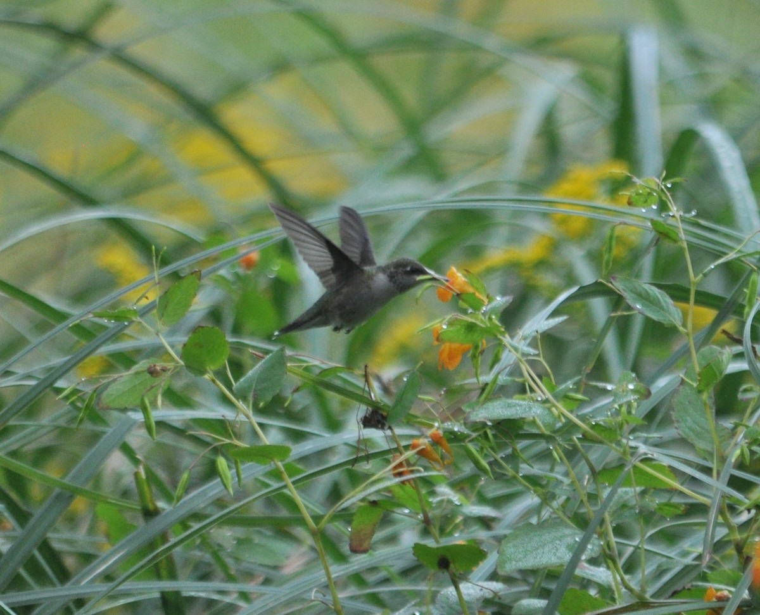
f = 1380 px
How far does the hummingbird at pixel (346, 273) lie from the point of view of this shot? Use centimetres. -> 56.9 cm
